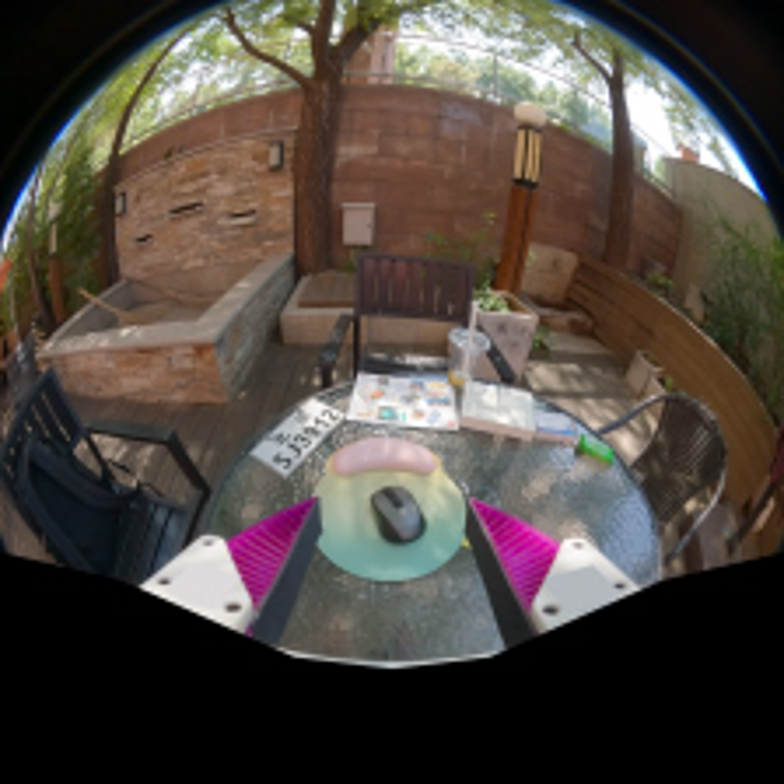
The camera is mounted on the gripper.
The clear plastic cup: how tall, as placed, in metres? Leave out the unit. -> 0.111
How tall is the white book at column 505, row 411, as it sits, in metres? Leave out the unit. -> 0.030
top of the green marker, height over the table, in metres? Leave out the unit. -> 0.016
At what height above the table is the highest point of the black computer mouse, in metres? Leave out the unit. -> 0.041
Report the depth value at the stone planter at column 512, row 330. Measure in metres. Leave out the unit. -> 1.750
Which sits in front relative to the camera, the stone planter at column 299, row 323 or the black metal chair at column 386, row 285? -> black metal chair
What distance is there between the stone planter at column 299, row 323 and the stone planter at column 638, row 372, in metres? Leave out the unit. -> 2.848
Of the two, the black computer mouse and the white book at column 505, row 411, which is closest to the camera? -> black computer mouse
